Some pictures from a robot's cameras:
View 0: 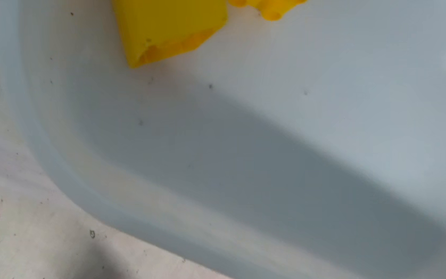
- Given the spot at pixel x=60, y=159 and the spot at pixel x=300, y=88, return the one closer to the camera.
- the spot at pixel x=60, y=159
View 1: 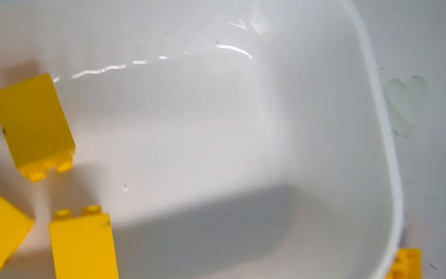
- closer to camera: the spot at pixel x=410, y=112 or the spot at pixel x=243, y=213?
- the spot at pixel x=243, y=213
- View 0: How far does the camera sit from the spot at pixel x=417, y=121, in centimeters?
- 21.9 cm
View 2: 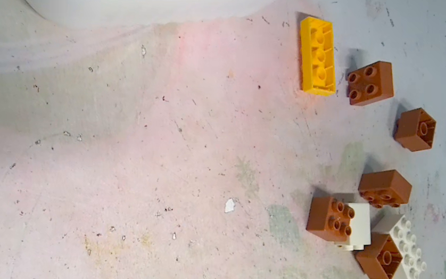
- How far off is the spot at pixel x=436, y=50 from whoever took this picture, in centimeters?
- 56.9 cm
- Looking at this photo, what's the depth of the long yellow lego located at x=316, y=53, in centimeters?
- 39.5 cm
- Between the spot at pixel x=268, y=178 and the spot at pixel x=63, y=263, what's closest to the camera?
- the spot at pixel x=63, y=263
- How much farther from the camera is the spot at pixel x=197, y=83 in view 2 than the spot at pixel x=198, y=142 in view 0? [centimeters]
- 14.4 cm
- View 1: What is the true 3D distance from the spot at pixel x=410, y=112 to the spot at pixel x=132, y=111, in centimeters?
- 20.2 cm
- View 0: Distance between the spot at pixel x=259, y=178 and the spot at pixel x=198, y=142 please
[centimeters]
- 3.5 cm
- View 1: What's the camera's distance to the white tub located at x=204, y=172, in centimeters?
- 23.2 cm
